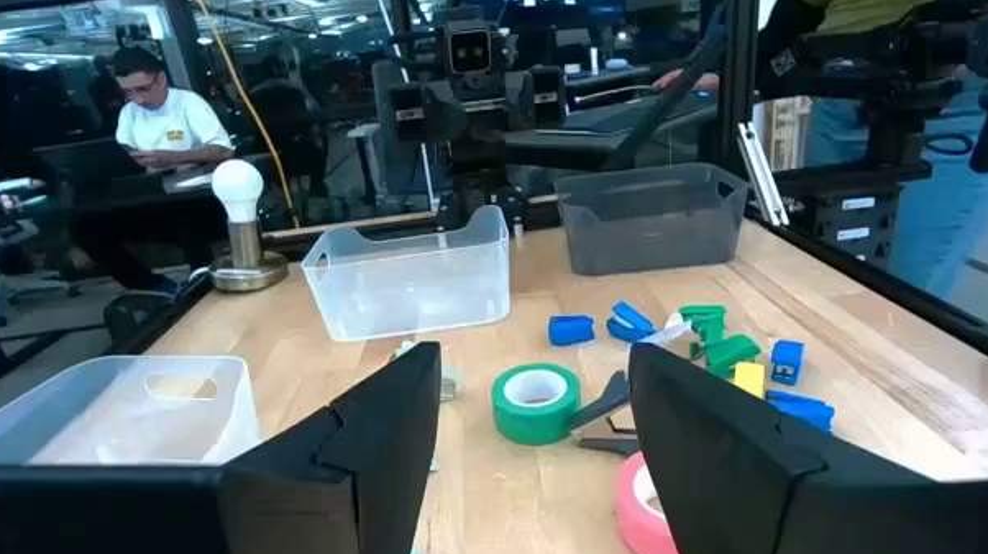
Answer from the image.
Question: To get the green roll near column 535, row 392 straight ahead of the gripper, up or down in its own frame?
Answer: Down

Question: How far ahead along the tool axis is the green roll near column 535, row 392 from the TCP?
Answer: ~9.0 in

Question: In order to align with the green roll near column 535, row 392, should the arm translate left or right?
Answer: Right

